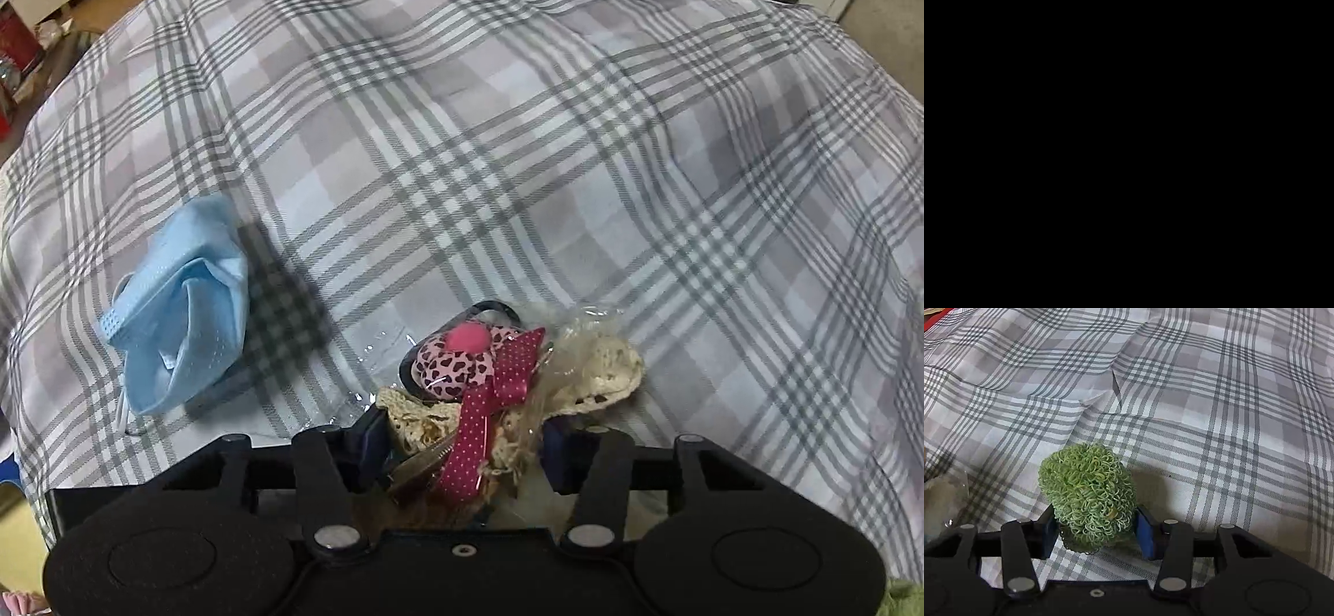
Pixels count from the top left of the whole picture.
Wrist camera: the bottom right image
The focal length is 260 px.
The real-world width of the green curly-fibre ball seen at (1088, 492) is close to 3.9 cm.
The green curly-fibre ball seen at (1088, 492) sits 11.2 cm from the camera.
